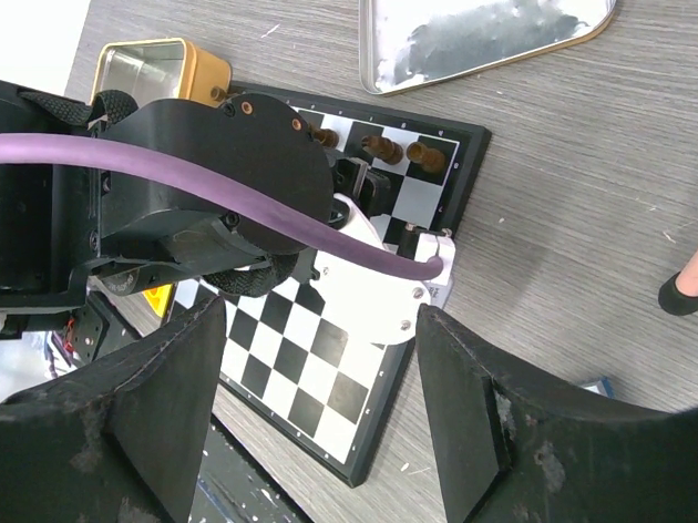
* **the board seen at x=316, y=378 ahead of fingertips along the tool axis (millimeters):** 92
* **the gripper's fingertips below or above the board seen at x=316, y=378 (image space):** above
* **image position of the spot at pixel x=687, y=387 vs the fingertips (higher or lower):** lower
